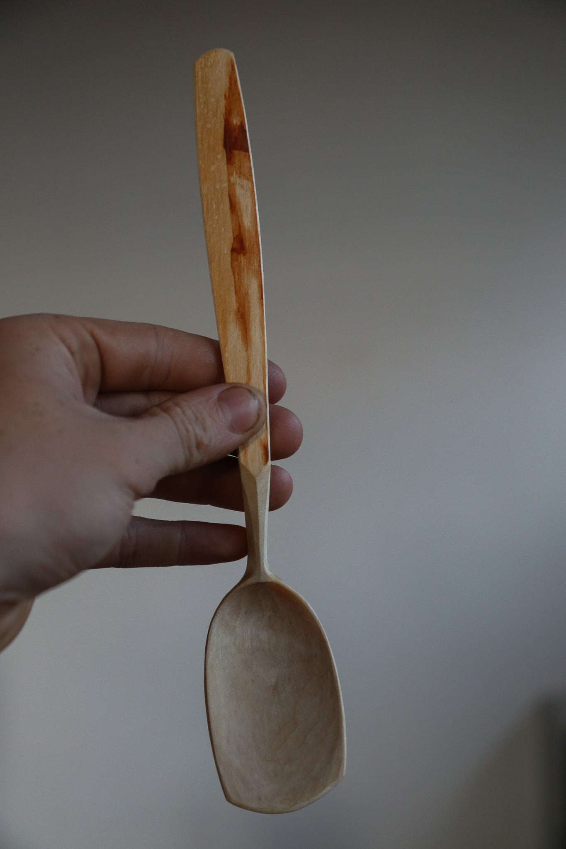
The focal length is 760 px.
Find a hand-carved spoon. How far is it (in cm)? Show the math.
Position in the image: (261, 610)
Opposite edges: (214, 50), (281, 809)
Span in pixels = √((281 - 214)² + (809 - 50)²) = 762 px
True span ≈ 25.0 cm
Depth = focal length · true span / span in pixels = 760 · 25.0 / 762 = 24.9 cm
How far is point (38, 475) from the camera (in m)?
0.199
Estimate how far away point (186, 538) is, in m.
0.302
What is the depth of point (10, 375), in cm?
21.3
